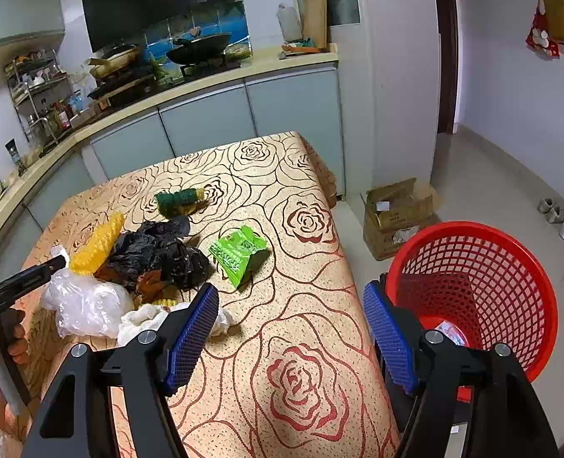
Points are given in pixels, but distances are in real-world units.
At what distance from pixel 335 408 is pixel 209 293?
0.127 meters

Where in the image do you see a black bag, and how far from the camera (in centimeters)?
[164,253], 22.6 centimeters

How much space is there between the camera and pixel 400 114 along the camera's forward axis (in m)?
0.786

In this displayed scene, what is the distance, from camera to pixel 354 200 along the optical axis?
124.2cm

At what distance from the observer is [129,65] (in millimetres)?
869

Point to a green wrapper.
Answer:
(239, 255)

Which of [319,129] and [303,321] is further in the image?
[319,129]

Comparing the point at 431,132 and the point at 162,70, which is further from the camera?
the point at 162,70

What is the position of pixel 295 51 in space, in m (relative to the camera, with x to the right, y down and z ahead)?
(0.053, -0.758, 0.907)

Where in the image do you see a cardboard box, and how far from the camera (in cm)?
(397,216), 90.3 cm

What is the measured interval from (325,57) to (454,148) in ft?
4.625

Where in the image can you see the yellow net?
(98, 245)

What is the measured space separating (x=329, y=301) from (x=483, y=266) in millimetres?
223

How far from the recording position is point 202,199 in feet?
1.123

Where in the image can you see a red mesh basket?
[481, 282]

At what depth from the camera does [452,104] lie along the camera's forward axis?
1.655 meters

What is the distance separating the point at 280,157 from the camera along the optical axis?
0.427 meters

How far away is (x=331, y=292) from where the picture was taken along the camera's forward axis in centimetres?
22.2

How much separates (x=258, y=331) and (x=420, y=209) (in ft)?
3.010

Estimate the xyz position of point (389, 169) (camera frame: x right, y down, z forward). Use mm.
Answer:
(430, -239, 946)

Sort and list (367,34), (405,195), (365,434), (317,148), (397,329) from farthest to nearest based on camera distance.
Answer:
(317,148) > (405,195) > (367,34) > (365,434) > (397,329)

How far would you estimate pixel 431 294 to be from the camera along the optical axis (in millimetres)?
315
